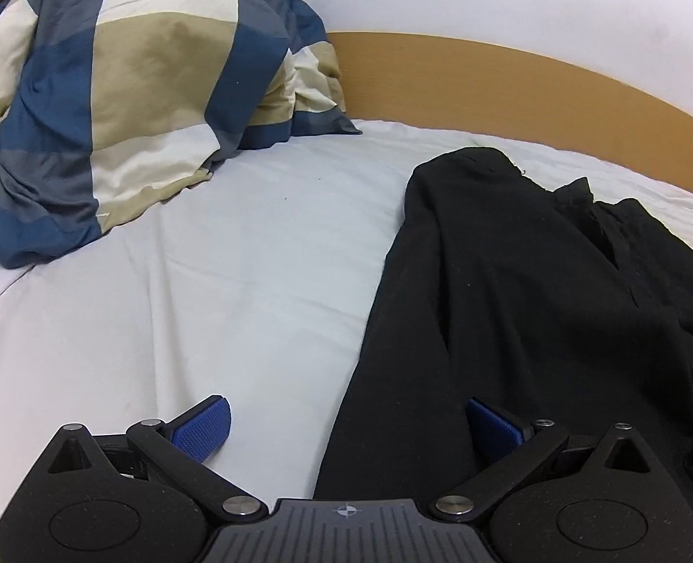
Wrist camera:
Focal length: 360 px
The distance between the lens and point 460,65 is 64 cm.
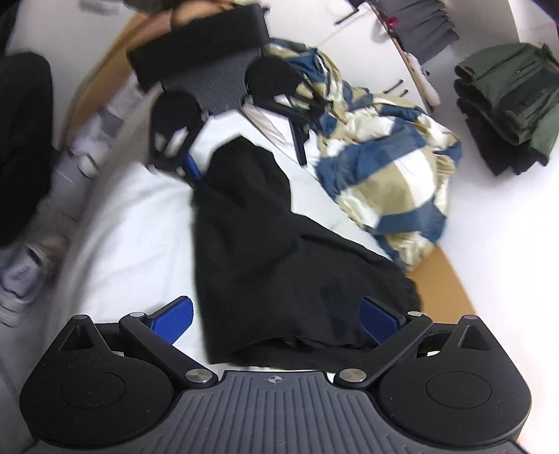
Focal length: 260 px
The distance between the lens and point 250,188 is 25 cm.
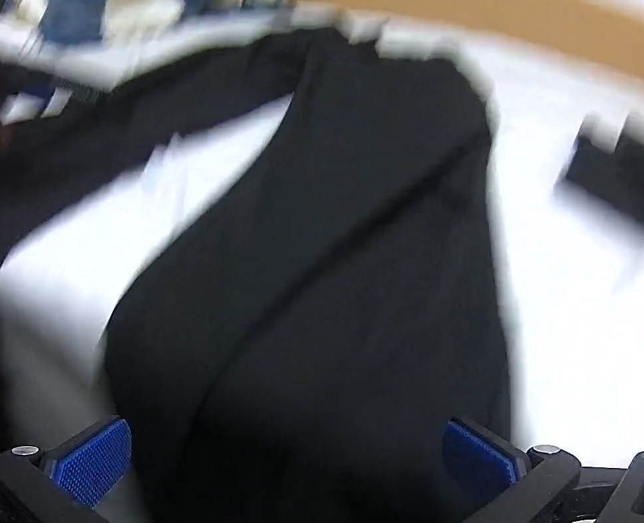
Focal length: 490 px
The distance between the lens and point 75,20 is 83 cm.
